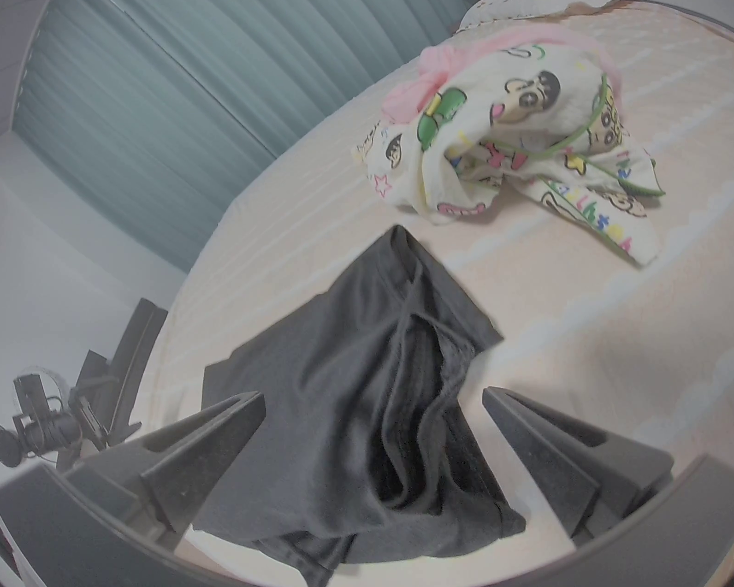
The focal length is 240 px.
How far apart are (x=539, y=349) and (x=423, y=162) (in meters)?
0.139

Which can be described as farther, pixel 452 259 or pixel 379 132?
pixel 379 132

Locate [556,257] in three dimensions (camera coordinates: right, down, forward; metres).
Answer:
(0.121, -0.021, 0.127)

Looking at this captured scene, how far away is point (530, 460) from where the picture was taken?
58 millimetres

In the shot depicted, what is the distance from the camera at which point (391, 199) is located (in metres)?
0.215

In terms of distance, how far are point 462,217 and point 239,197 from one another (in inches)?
55.07

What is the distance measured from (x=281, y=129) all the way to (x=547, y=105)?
1622 millimetres

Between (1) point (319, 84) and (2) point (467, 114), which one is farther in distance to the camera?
(1) point (319, 84)

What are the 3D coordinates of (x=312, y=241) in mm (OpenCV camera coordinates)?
(-77, -72, 326)

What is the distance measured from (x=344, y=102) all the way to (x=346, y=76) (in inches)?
6.13

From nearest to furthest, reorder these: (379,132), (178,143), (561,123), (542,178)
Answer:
(561,123) < (542,178) < (379,132) < (178,143)

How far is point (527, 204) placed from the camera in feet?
0.513

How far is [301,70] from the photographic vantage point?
0.993 meters

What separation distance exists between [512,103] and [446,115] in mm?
48

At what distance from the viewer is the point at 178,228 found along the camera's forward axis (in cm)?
170.1

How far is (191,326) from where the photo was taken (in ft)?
1.628

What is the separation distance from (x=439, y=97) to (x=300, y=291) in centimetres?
23.5

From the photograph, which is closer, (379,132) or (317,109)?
(379,132)

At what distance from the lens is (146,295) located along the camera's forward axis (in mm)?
1682

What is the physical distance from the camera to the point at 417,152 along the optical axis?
0.489 feet

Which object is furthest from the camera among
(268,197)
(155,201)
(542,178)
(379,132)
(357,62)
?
(155,201)

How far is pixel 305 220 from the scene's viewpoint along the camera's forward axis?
380 millimetres

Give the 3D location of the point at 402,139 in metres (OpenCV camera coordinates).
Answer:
(0.028, -0.122, 0.166)
